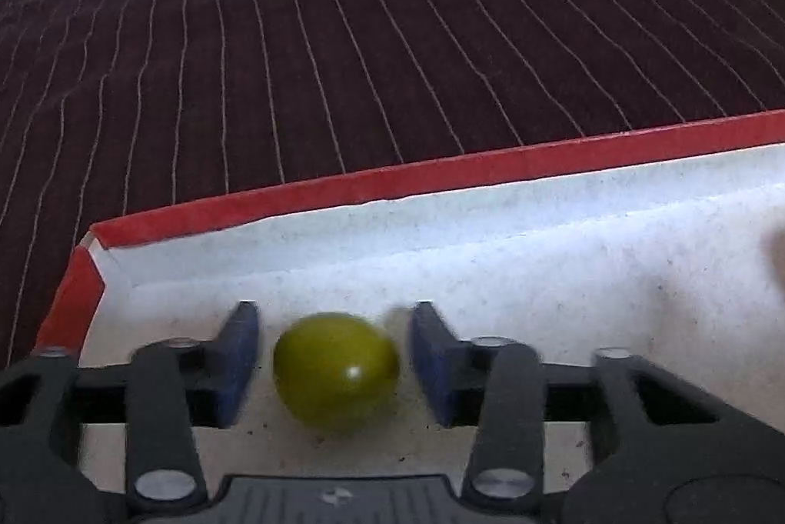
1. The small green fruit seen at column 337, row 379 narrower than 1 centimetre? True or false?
False
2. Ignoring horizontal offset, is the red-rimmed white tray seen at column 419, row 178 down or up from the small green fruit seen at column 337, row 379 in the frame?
Up
